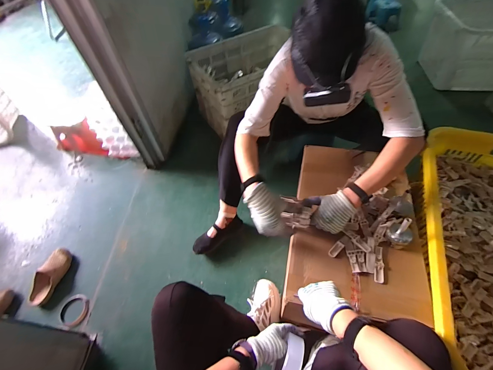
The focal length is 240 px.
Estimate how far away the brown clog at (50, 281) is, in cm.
106.3
